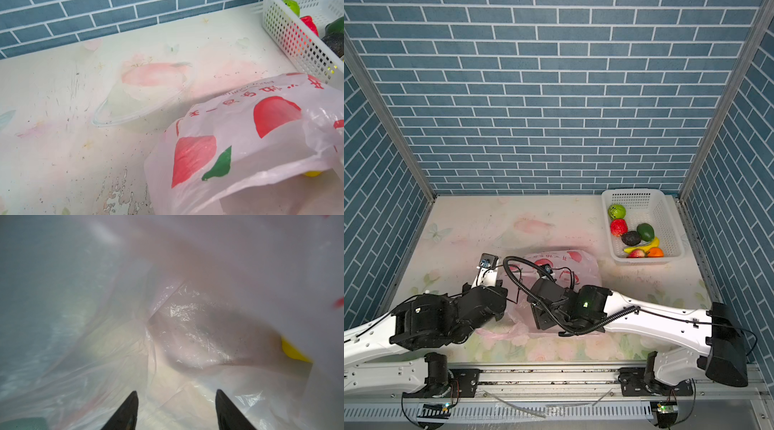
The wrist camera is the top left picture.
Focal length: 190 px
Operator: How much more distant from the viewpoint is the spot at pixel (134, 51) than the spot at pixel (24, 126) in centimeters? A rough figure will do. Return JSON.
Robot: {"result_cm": 11}
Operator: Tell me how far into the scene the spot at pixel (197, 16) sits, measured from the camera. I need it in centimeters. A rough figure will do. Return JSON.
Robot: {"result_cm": 62}
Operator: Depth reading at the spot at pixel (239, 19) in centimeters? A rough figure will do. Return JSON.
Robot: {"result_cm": 60}
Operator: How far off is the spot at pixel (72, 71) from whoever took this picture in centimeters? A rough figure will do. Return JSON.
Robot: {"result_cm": 52}
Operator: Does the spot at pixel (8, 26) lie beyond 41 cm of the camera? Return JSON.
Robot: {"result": true}
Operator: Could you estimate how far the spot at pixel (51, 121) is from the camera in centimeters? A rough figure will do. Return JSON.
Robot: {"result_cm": 44}
